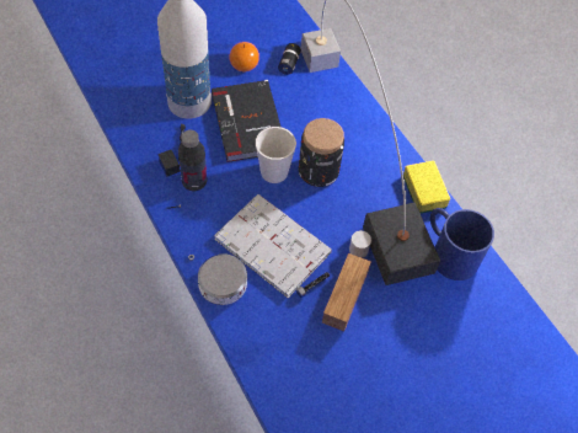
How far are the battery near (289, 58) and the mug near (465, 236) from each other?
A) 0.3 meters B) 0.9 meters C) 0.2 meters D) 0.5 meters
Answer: D
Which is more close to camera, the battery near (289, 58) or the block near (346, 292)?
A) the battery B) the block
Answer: B
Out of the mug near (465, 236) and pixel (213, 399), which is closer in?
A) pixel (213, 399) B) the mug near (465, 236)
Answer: B
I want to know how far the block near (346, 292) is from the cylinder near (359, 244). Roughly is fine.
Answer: 0.1 meters.
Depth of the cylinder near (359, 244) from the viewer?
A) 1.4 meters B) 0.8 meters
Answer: A
